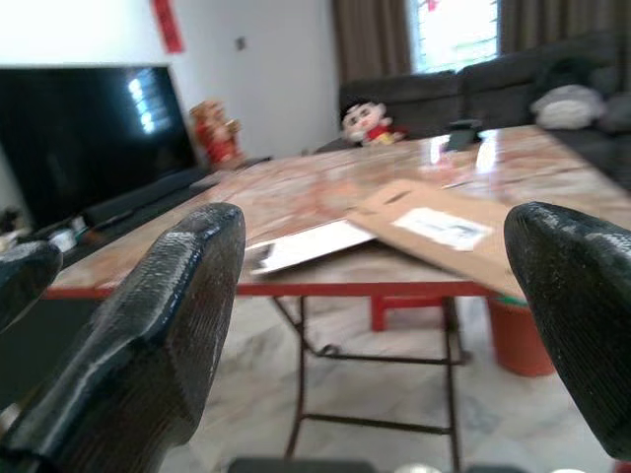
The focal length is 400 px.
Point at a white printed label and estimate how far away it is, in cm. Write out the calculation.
Position in the image: (450, 231)
Opposite edges: (403, 215), (481, 241)
Span in the image = sqrt((481 - 403)**2 + (241 - 215)**2) = 82 px
Actual span ~ 10.2 cm
Distance from the camera = focal length * actual span / span in the image = 400 * 10.2 / 82 = 49.8 cm
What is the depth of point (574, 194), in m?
0.556
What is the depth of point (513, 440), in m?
0.978
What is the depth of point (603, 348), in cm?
6.7
